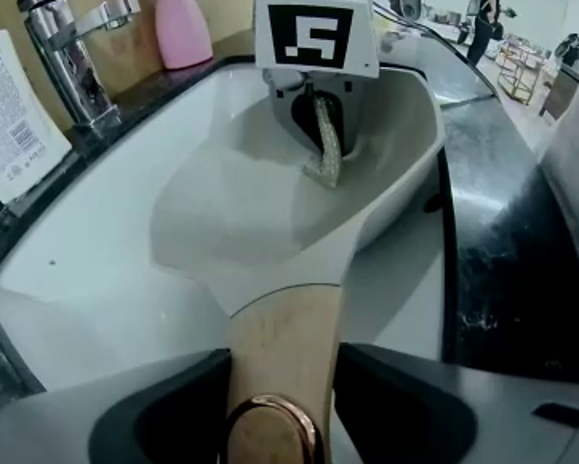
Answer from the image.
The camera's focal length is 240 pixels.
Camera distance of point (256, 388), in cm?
The camera is 7.6 cm from point (256, 388).
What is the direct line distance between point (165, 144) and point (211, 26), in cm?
About 33.9 cm apart.
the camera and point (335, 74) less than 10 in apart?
yes
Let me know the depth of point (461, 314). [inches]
3.4 in from the camera.
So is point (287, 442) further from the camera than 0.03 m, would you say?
yes
